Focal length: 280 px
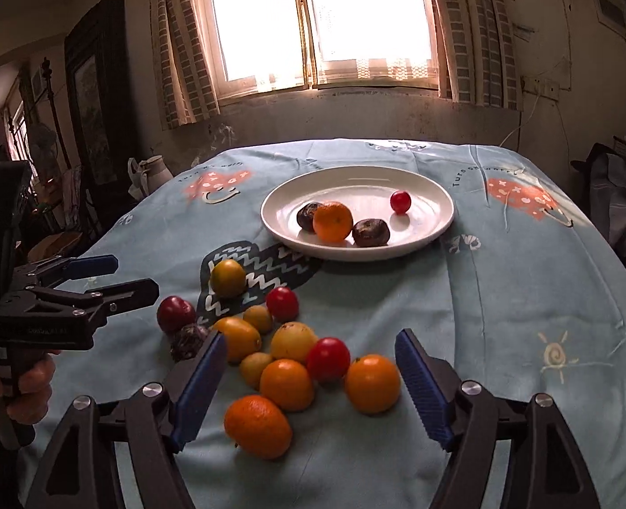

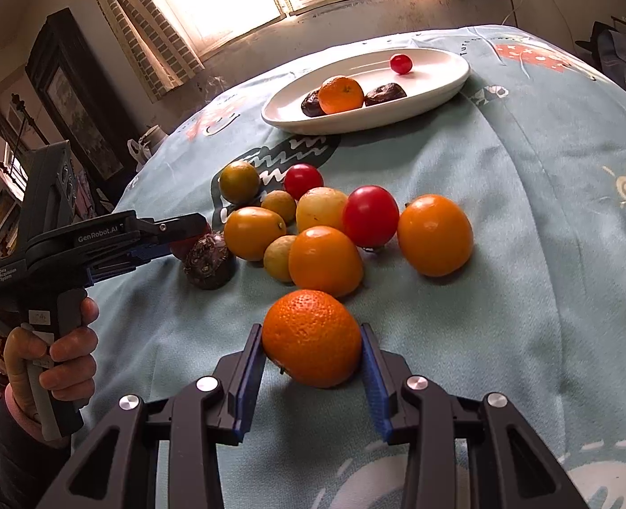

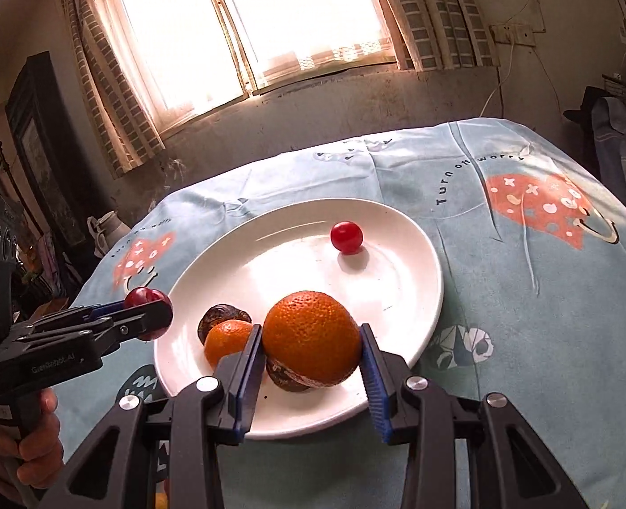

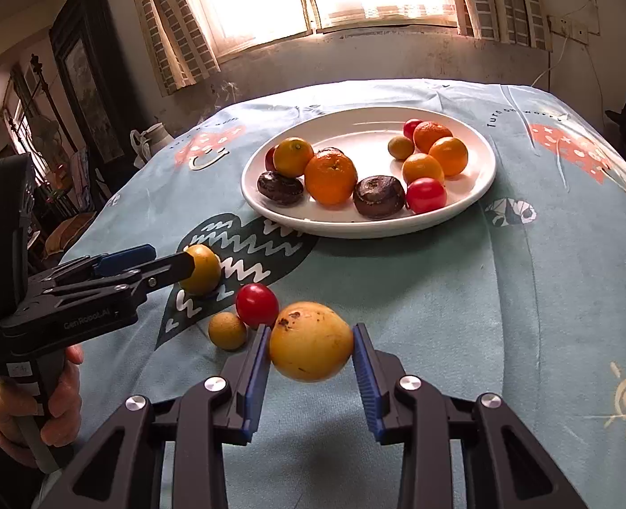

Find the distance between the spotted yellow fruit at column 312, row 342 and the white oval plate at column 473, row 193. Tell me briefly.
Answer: roughly 0.152 metres
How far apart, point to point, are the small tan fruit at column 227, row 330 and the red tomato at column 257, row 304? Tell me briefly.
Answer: Roughly 0.026 metres in a straight line.
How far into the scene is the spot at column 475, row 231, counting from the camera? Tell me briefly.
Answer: Maybe 0.175 metres.
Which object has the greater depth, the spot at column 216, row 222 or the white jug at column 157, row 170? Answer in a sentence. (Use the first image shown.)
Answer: It's the white jug at column 157, row 170.
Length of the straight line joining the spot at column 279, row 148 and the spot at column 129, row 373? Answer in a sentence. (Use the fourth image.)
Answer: I'd say 0.234 metres.
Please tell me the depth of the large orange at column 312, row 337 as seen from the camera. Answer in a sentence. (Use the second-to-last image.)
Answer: The depth is 0.099 metres.
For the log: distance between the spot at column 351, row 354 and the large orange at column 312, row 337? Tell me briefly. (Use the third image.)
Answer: Close to 0.017 metres.
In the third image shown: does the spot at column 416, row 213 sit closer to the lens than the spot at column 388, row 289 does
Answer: no
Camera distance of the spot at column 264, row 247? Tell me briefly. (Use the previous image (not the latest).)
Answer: Roughly 0.309 metres from the viewpoint.
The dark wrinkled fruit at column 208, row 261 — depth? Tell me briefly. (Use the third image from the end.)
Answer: Depth: 0.185 metres.
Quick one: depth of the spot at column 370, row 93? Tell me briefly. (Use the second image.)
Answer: Depth: 0.235 metres.
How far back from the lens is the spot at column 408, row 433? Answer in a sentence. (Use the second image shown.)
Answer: Its depth is about 0.061 metres.
